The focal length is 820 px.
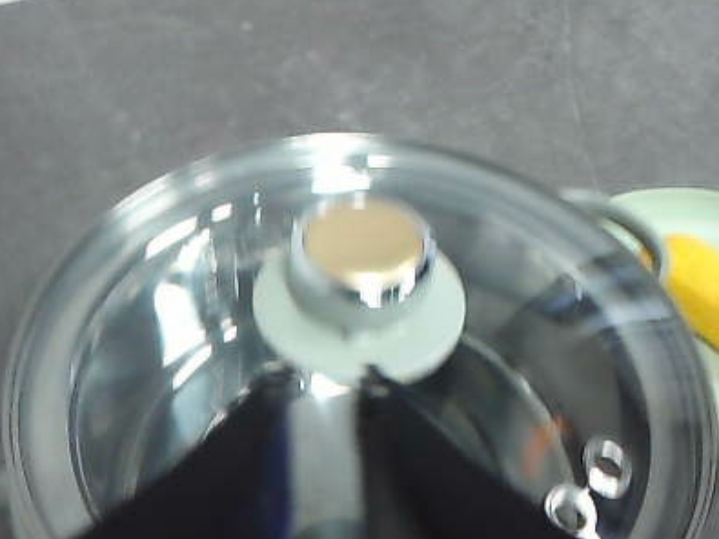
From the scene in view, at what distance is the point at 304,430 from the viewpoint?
26.7 centimetres

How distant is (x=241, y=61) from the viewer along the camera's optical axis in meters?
0.656

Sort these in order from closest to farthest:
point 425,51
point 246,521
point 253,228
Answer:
point 246,521 < point 253,228 < point 425,51

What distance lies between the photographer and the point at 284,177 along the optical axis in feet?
1.212

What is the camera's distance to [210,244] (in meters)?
0.363

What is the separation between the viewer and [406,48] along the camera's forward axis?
2.224 feet

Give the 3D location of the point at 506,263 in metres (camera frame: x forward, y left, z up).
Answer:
(0.356, -0.063, 0.003)

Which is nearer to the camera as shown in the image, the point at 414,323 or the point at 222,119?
the point at 414,323

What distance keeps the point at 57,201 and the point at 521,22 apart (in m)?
0.417

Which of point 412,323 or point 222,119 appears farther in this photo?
point 222,119

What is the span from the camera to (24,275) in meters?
0.495

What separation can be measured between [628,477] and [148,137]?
1.393 ft

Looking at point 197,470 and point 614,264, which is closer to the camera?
point 197,470

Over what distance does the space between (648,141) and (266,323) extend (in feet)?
1.403

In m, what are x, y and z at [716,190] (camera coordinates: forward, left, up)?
(0.574, -0.243, 0.055)

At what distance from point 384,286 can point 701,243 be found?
299 mm

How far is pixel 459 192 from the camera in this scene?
367 mm

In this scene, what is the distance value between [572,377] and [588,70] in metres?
0.409

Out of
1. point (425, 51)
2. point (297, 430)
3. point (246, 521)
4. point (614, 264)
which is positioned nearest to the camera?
point (246, 521)

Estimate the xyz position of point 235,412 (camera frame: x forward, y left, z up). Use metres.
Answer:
(0.113, 0.017, -0.019)

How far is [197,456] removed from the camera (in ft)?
0.327

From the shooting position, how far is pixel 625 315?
323 mm

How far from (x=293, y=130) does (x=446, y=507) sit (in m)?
0.530
